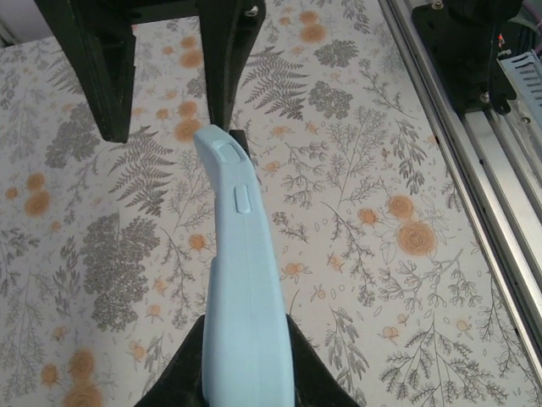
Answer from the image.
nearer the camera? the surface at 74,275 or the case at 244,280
The case at 244,280.
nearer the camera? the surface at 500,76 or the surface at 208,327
The surface at 208,327.
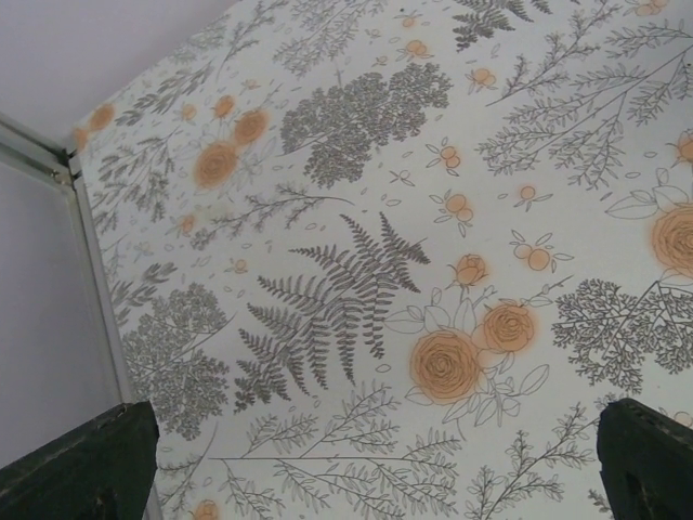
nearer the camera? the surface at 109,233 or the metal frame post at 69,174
The surface at 109,233.
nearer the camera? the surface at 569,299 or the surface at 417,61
The surface at 569,299.
